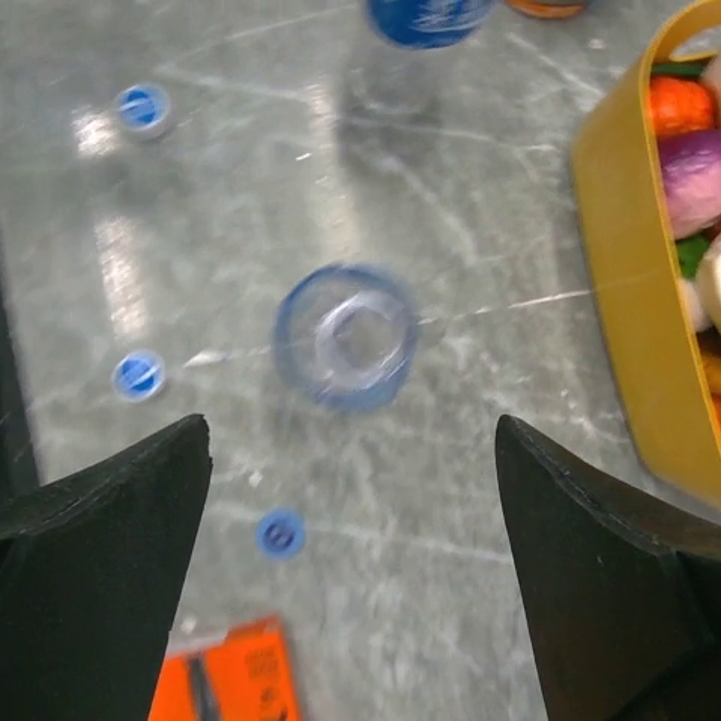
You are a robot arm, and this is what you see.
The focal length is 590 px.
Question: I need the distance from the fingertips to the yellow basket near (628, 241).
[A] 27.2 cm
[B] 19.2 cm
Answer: A

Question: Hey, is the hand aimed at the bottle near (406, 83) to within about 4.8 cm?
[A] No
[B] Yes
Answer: A

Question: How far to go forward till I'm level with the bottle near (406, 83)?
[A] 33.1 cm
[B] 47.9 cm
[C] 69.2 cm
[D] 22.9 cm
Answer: A

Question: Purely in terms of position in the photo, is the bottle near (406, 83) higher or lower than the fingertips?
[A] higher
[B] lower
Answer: A

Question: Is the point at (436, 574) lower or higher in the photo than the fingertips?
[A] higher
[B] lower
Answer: B

